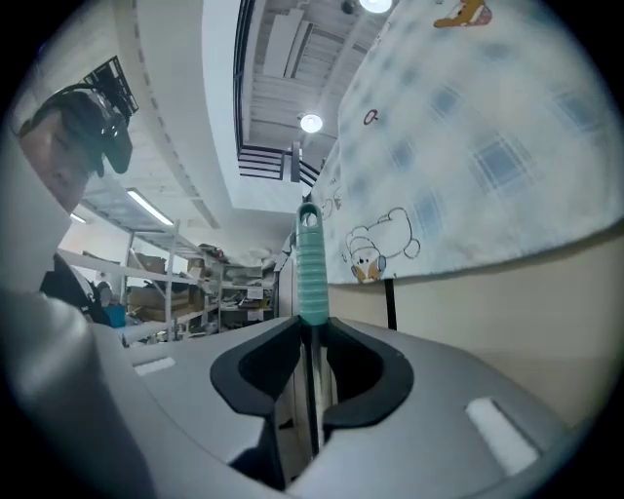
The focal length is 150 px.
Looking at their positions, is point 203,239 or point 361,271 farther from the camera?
point 203,239

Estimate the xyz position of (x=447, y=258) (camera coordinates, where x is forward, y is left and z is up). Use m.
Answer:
(0.093, -0.107, -0.008)

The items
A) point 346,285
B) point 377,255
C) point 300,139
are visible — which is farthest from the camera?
point 300,139

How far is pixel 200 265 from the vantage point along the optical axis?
1.78m

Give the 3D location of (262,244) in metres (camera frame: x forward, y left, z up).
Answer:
(2.974, 1.024, 0.083)

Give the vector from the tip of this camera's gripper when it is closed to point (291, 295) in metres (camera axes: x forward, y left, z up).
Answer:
(0.892, 0.140, -0.281)

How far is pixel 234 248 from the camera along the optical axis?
110.92 inches

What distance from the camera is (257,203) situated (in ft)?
6.79

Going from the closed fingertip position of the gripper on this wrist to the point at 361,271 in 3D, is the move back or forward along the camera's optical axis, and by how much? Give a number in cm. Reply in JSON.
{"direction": "forward", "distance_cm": 9.1}

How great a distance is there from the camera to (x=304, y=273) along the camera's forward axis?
11.6cm

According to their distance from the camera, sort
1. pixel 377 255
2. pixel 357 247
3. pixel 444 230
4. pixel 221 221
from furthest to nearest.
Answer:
pixel 221 221
pixel 357 247
pixel 377 255
pixel 444 230

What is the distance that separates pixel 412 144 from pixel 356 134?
5.39 inches

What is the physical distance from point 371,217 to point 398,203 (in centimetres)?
4.3

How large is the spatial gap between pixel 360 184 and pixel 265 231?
106.78 inches

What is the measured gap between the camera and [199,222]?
9.002 ft

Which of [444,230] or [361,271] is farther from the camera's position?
[361,271]

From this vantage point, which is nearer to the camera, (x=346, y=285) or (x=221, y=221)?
(x=346, y=285)

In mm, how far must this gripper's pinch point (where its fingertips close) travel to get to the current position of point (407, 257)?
113

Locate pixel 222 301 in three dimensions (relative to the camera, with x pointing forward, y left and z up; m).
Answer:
(2.419, 1.663, -0.999)

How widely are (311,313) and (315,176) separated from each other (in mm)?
3054

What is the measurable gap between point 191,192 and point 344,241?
8.471 ft

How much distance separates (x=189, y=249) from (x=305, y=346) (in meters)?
2.16

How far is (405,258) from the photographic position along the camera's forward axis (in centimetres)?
13.4

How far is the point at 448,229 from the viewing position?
92 mm

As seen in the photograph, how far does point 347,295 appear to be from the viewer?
0.987 feet

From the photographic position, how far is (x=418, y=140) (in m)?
0.11

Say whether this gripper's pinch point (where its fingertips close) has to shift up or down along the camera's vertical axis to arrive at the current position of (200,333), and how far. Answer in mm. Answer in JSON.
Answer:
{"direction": "down", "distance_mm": 1130}
